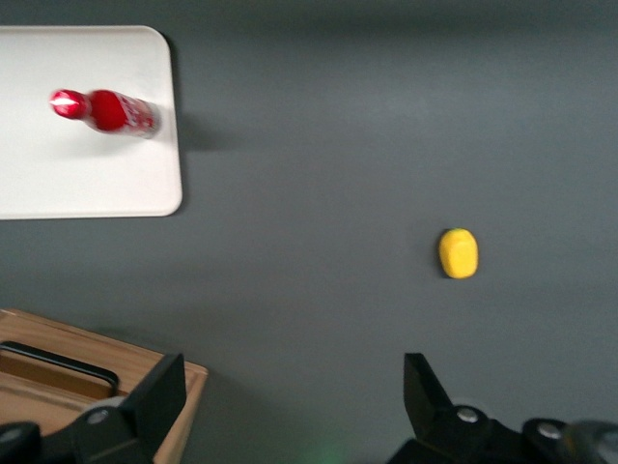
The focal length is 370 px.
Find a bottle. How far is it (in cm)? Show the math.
Location: (110, 111)
Edge pixels: (98, 131), (110, 91)
Apparent size = √((110 - 98)² + (131 - 91)²) = 42 px
True size ≈ 4.7 cm
Distance from the camera = focal length · true size / apparent size = 370 · 4.7 / 42 = 41.4 cm
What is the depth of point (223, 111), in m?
0.546
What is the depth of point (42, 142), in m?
0.547
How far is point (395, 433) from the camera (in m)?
0.670
